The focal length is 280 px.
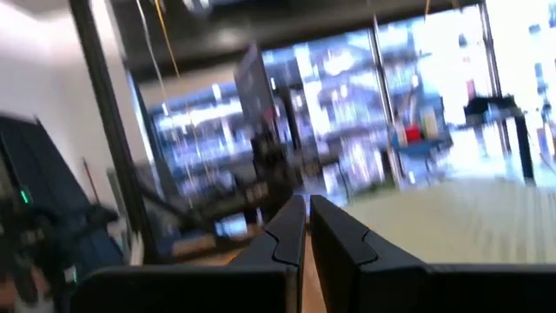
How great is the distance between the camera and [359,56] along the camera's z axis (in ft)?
11.79

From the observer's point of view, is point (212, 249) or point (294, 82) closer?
point (212, 249)

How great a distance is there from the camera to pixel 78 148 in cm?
322.9

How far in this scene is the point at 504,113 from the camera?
8.514 ft

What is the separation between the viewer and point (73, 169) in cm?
323.5

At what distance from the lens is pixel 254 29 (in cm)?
350.6

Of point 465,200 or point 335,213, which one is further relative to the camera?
point 465,200

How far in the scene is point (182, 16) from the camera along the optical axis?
11.369 ft

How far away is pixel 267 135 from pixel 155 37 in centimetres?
352.9

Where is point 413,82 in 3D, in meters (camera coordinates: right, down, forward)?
(1.668, -0.960, 3.580)

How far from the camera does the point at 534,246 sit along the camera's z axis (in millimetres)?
226

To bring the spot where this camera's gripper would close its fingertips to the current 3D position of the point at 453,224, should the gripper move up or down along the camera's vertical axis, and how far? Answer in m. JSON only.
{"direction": "down", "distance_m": 0.053}

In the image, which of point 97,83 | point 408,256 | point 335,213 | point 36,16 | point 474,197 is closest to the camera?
point 408,256

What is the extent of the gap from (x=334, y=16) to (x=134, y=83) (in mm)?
2661

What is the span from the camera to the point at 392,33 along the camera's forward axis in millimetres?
3530

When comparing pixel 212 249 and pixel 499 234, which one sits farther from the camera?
pixel 212 249

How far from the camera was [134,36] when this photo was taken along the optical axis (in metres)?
3.48

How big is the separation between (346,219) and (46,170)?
11.085ft

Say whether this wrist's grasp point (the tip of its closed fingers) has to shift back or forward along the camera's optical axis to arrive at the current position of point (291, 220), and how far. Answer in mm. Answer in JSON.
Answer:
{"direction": "back", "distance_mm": 28}

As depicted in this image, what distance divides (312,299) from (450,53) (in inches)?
157.87

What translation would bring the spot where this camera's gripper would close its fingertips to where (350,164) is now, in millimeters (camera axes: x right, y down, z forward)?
(877, 83, 3630)

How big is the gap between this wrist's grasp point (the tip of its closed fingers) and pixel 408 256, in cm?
5.1

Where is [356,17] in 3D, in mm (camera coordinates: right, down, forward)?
(915, -1751, 3511)

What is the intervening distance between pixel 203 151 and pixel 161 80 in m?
1.04

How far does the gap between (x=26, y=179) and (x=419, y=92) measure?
13.853 ft

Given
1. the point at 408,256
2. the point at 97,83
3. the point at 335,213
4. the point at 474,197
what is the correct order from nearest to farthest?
the point at 408,256, the point at 335,213, the point at 474,197, the point at 97,83

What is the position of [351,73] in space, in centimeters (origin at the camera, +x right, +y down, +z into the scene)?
(87.3, -108.0, 362.1)
